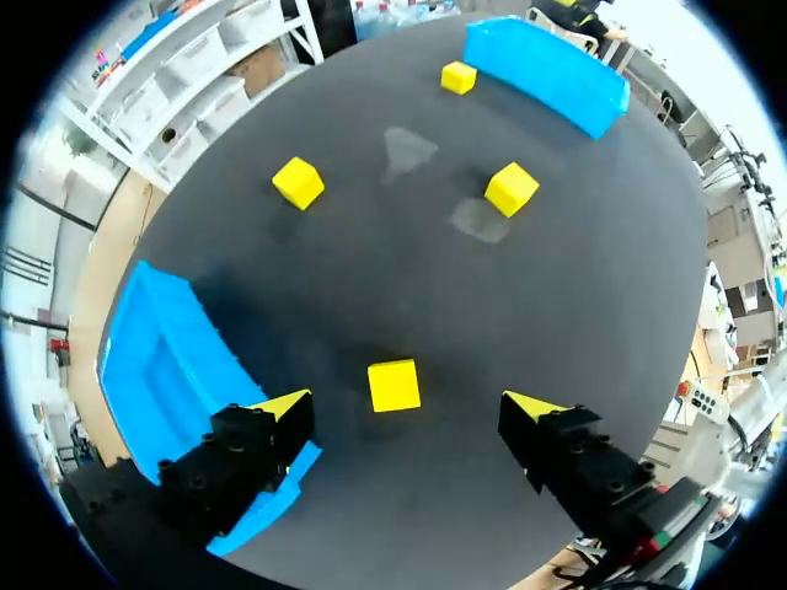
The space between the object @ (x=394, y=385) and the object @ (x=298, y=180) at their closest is 14.4 centimeters.
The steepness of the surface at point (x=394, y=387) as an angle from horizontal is 1°.
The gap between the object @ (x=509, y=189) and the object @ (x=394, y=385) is 14.1 centimeters.
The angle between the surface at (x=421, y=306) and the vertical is 90°.
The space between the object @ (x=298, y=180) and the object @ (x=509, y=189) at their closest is 14.2 centimeters.
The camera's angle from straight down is 11°.
